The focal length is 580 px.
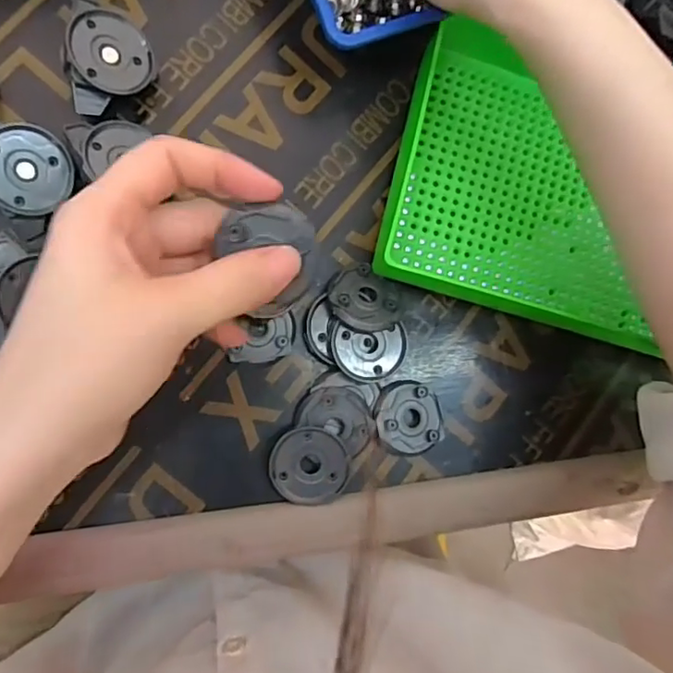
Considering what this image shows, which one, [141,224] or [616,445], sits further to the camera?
[616,445]

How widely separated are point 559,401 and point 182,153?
0.26 metres

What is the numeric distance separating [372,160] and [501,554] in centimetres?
99.4

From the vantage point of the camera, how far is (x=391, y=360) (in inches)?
12.68

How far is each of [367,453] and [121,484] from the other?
5.26 inches

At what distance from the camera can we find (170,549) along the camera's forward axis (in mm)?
289

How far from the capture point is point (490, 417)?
345 millimetres

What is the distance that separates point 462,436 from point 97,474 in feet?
0.67

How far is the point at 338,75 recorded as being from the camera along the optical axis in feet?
1.12

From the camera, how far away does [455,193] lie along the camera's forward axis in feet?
1.11

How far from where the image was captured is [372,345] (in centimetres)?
32.4

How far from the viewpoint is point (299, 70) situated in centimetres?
33.8

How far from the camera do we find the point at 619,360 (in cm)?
36.6

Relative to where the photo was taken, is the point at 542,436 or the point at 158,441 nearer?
the point at 158,441

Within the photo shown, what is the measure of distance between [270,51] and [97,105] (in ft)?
0.34

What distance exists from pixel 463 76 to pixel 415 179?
7.1cm

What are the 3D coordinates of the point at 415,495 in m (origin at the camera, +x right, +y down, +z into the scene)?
(0.045, 0.091, 0.329)

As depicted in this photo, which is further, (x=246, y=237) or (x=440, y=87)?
(x=440, y=87)

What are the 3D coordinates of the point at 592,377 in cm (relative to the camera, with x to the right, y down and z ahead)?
(15.7, 2.6, 36.0)

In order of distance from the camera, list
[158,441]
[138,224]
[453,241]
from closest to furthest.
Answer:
[138,224], [158,441], [453,241]

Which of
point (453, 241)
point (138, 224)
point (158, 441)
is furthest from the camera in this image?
point (453, 241)

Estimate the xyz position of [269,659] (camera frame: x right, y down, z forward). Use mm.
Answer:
(-37, 180, 316)

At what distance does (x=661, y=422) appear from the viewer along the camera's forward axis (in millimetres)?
283
